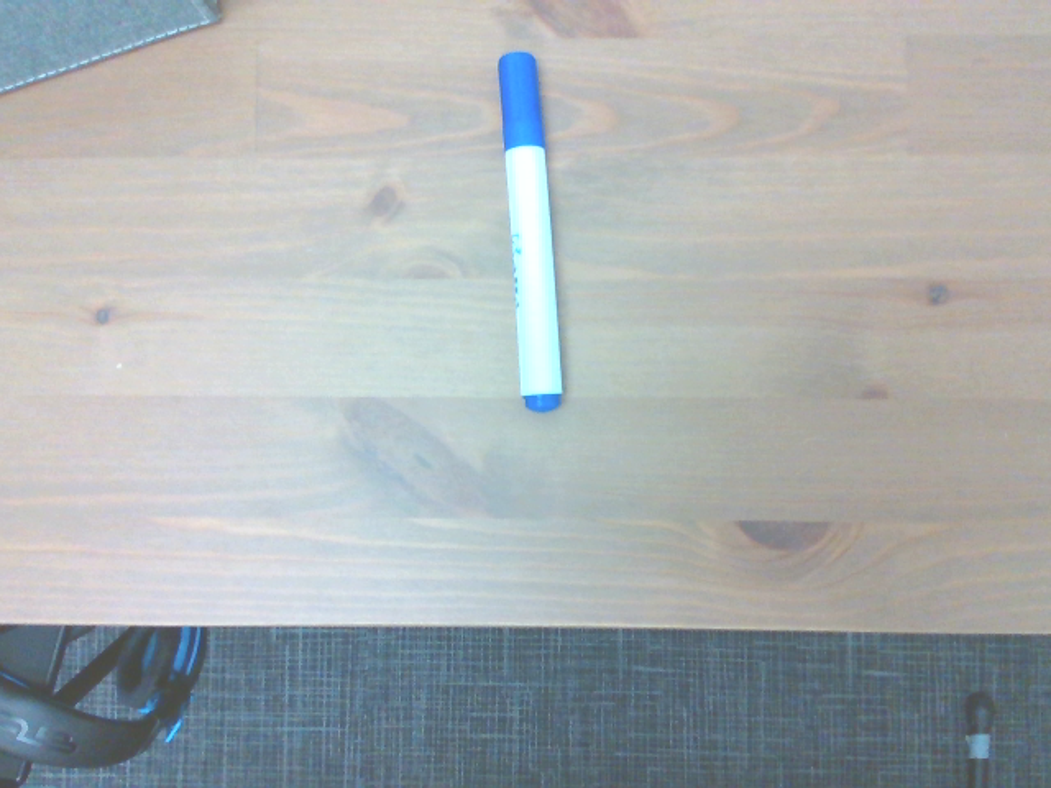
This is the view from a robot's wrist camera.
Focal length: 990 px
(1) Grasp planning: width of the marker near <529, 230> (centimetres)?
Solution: About 1.5 cm.
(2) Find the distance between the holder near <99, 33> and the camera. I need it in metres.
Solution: About 0.380 m.
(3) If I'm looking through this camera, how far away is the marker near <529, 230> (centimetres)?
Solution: About 36.9 cm.
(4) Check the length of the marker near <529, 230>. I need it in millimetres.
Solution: About 135 mm.
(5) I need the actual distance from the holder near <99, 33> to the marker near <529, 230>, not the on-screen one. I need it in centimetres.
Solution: About 18.0 cm.
